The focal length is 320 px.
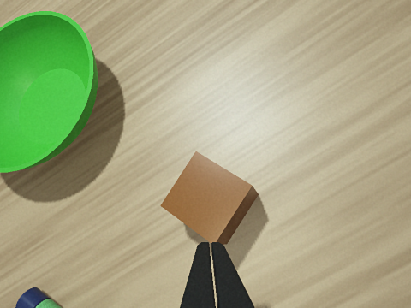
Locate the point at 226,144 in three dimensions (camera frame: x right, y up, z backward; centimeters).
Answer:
(1.3, 0.6, -20.1)

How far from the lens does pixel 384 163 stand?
177 mm

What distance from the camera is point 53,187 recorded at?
0.739 feet

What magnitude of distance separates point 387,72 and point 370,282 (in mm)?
114

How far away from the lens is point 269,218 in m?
0.184

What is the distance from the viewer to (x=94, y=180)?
218 millimetres

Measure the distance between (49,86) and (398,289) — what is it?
0.854 feet

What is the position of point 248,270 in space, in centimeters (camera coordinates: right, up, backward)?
(2.4, -6.4, -18.0)

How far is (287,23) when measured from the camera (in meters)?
0.211

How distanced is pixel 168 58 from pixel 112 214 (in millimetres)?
116

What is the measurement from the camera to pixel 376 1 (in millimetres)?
200

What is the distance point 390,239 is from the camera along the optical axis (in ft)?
0.552

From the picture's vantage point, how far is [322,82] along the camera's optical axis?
196 mm

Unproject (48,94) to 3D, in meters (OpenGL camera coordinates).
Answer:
(-0.124, 0.047, -0.242)

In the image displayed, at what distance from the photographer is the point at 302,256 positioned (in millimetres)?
176

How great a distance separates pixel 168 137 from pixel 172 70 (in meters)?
0.050
